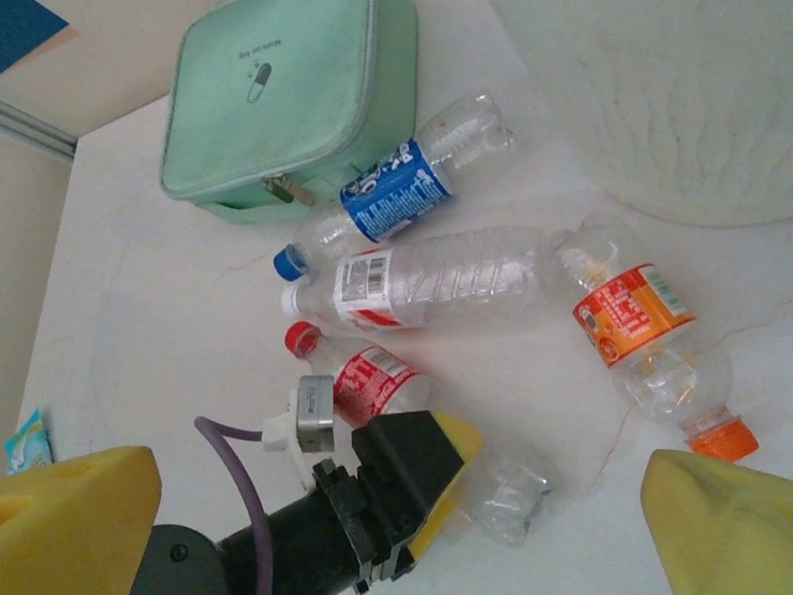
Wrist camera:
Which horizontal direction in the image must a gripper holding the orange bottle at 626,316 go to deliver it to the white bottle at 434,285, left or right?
left

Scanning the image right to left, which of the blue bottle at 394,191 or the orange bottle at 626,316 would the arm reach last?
the blue bottle

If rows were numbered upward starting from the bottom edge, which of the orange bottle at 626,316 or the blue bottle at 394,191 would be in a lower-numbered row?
the orange bottle

